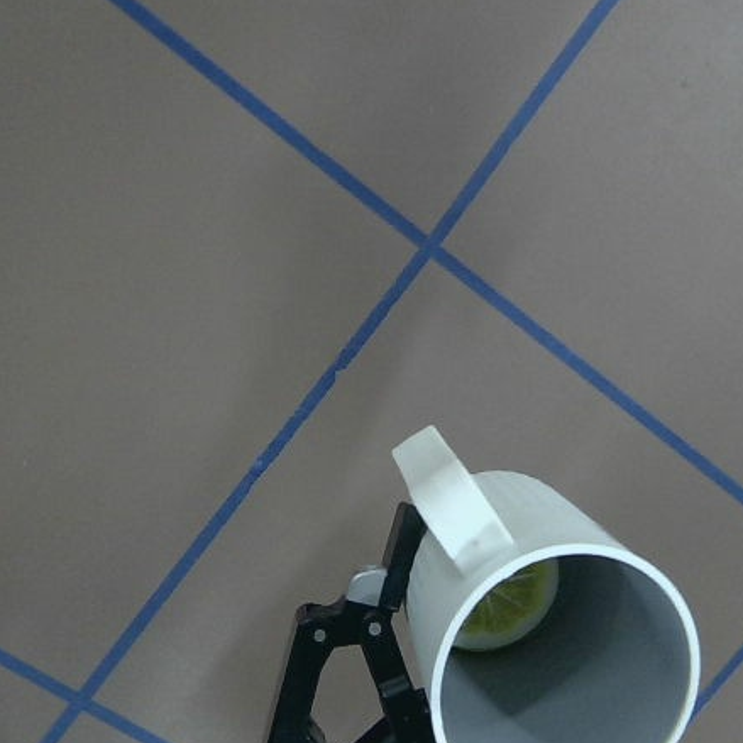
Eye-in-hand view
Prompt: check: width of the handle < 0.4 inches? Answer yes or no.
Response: No

